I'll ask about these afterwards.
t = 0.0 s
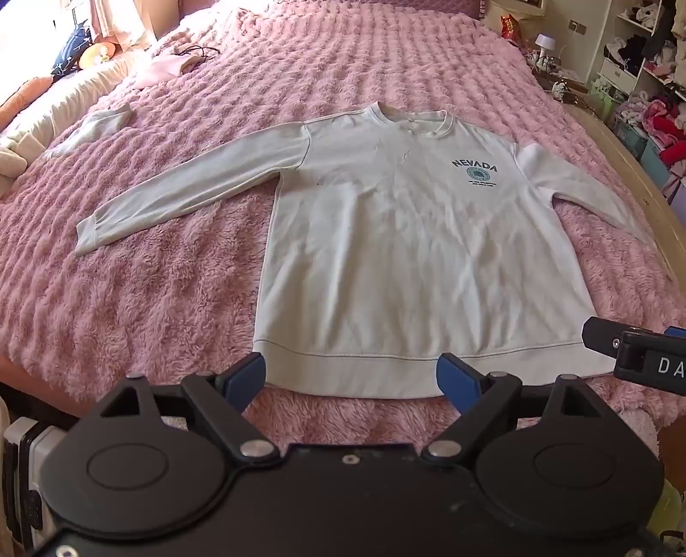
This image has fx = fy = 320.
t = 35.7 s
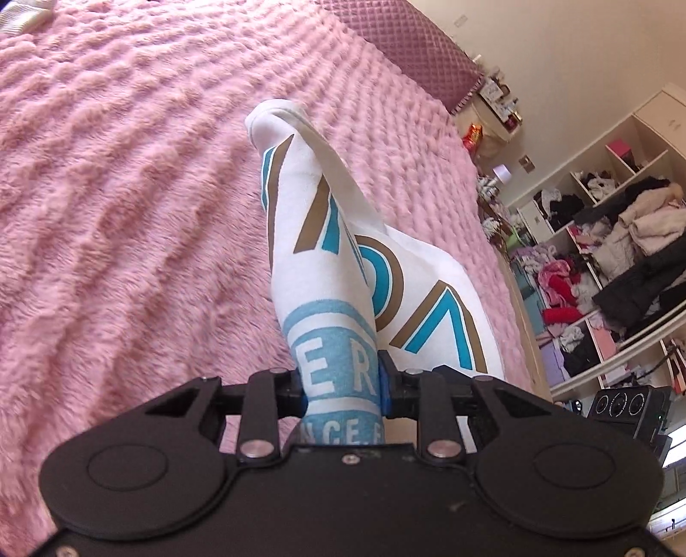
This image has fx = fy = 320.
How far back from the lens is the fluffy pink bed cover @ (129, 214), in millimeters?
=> 255
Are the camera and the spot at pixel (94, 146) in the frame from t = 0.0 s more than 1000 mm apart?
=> no
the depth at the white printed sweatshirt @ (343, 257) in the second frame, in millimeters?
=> 124
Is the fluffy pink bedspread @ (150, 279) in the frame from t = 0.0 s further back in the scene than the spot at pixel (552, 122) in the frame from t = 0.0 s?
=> no
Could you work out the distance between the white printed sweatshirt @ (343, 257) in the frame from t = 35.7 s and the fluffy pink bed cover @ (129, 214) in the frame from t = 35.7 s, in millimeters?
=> 259
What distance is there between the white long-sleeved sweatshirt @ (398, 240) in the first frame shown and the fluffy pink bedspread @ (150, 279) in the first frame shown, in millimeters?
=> 358
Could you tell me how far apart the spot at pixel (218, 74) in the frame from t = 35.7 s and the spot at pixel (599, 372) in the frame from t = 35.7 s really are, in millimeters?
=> 2243
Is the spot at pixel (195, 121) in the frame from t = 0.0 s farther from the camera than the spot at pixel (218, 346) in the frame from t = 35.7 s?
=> yes
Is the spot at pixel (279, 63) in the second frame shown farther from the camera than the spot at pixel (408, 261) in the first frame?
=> yes
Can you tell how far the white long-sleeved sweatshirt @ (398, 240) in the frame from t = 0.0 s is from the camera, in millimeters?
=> 434
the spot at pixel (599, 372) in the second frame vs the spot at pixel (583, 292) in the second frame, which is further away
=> spot at pixel (583, 292) in the second frame
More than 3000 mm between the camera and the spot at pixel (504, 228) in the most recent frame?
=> no
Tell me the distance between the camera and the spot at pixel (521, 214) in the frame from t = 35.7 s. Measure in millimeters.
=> 2493
